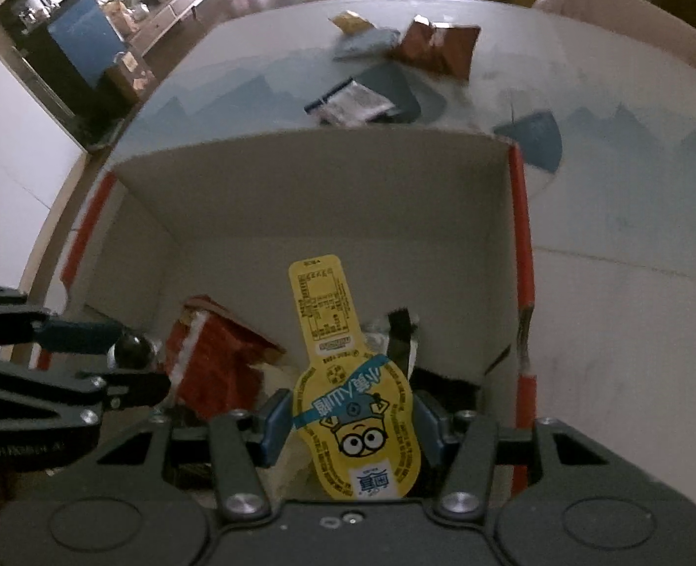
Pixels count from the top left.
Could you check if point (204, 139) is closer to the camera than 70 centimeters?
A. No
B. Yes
B. Yes
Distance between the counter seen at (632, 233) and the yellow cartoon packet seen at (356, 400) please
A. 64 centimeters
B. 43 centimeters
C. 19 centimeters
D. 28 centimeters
D. 28 centimeters
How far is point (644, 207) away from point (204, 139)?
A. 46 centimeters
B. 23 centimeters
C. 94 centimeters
A. 46 centimeters
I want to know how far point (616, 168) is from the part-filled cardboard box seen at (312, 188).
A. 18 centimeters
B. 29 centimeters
B. 29 centimeters
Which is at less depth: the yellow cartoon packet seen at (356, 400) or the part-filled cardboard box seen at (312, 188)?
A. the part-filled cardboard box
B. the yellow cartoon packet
B. the yellow cartoon packet
